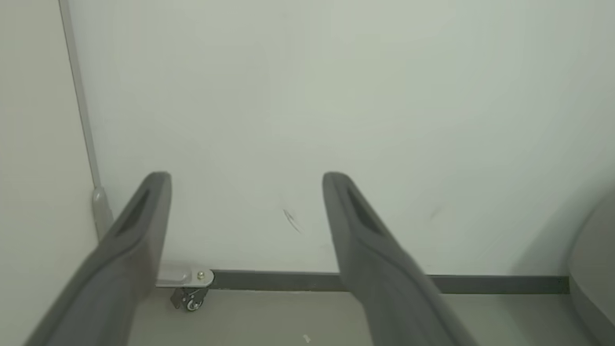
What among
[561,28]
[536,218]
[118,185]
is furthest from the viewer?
[536,218]

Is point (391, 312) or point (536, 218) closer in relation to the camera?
point (391, 312)

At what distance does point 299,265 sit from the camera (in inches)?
30.54

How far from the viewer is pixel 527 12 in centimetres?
56.8

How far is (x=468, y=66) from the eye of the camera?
0.602m

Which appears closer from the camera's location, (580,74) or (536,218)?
(580,74)

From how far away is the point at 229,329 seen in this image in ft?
2.314

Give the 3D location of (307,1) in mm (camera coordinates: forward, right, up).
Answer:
(534, 2, 241)

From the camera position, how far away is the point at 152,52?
1.790 feet

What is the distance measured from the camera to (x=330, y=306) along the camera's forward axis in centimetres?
77.2

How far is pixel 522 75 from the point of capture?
24.24 inches

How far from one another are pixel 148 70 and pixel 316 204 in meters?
0.364

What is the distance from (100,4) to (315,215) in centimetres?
49.3

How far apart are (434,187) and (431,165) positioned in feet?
0.142

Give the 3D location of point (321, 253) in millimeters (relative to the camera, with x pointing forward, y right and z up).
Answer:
(765, 24, -153)

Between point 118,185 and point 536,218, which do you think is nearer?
point 118,185

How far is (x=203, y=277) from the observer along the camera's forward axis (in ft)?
2.343

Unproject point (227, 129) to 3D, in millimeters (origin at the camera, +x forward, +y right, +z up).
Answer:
(620, -129, 70)

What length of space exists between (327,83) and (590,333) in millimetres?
650

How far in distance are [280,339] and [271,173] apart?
288 millimetres

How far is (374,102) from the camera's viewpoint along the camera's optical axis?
619 millimetres

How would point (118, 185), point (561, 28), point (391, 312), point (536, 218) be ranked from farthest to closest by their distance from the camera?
1. point (536, 218)
2. point (118, 185)
3. point (561, 28)
4. point (391, 312)

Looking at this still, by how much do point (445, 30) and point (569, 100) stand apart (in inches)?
9.31
